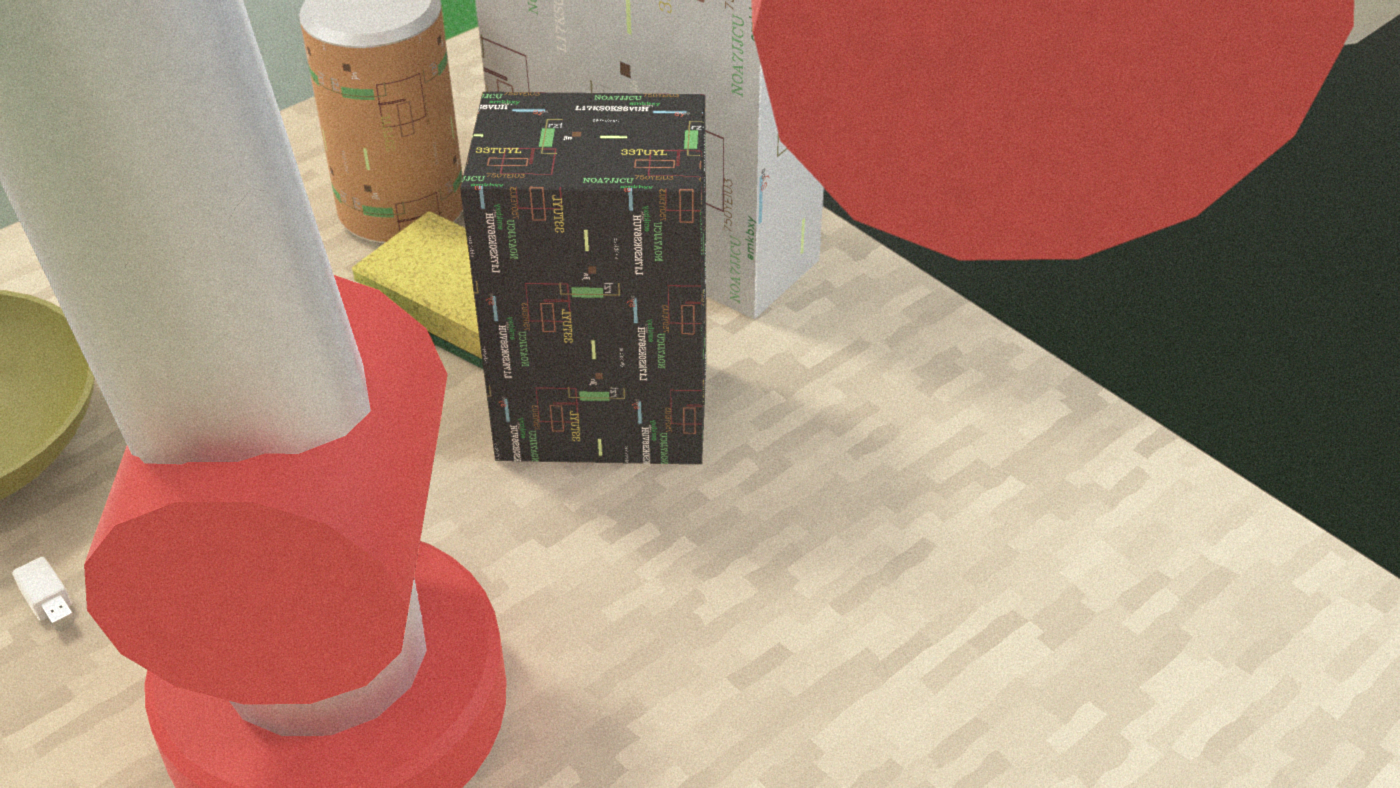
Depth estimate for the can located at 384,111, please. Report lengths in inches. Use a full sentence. Relative to the camera, the can located at 384,111 sits at a depth of 30.9 inches.
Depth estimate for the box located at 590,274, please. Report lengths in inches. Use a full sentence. Relative to the camera, the box located at 590,274 sits at a depth of 25.9 inches.
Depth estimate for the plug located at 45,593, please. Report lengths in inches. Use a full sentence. Relative to the camera, the plug located at 45,593 sits at a depth of 26.1 inches.
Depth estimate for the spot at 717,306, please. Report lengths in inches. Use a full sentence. Relative to the camera, the spot at 717,306 sits at a depth of 31.8 inches.
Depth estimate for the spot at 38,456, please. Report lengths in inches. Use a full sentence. Relative to the camera, the spot at 38,456 sits at a depth of 26.9 inches.
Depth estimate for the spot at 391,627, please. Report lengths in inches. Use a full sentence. Relative to the camera, the spot at 391,627 sits at a depth of 20.4 inches.
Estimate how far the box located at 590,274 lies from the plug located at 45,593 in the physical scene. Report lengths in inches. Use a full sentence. Measured in 3D, the distance from the plug located at 45,593 to the box located at 590,274 is 9.9 inches.
